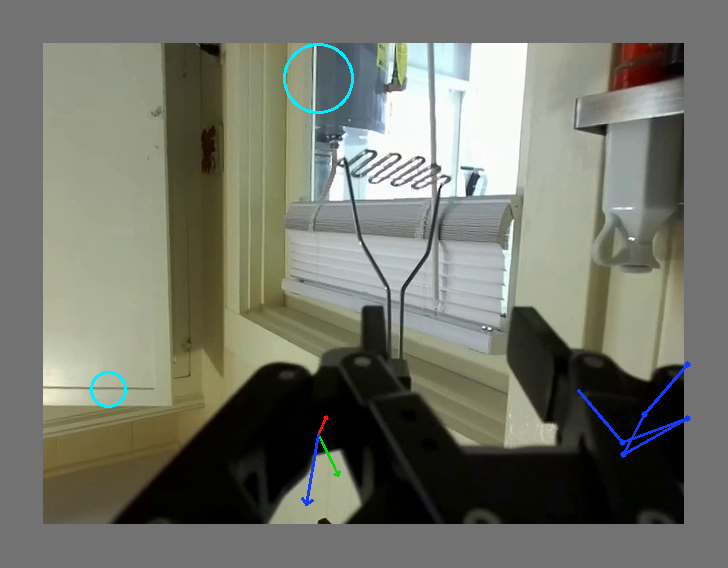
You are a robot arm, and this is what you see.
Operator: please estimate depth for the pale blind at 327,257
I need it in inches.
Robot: around 42.7 inches
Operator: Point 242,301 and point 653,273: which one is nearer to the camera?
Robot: point 653,273
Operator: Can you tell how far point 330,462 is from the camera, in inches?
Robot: around 38.0 inches
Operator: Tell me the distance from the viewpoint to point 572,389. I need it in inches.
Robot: around 4.7 inches
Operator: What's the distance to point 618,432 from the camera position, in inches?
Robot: around 3.6 inches
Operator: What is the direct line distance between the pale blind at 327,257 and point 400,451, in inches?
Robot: around 39.6 inches
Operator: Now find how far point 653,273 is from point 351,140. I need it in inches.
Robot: around 51.9 inches
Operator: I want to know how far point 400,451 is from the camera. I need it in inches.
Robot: around 3.4 inches
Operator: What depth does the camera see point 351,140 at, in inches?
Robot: around 64.6 inches
